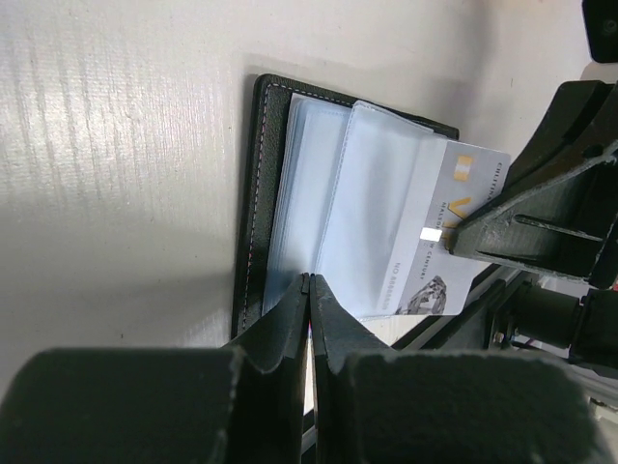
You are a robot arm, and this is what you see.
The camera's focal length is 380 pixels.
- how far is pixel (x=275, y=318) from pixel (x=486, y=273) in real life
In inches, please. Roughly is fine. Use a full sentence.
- Pixel (x=486, y=273) and pixel (x=275, y=318) sit about 14 in from each other.
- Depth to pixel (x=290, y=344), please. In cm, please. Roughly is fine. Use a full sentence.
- From the viewpoint of this photo, pixel (x=290, y=344) is 8 cm away.
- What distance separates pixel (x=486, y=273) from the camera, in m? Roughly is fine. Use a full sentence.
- Pixel (x=486, y=273) appears at a camera distance of 0.40 m.
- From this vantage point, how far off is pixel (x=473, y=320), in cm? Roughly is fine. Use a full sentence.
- Measured from the camera, pixel (x=473, y=320) is 36 cm away.
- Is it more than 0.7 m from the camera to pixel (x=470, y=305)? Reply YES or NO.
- NO
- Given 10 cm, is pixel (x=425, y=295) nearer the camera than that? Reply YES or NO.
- NO
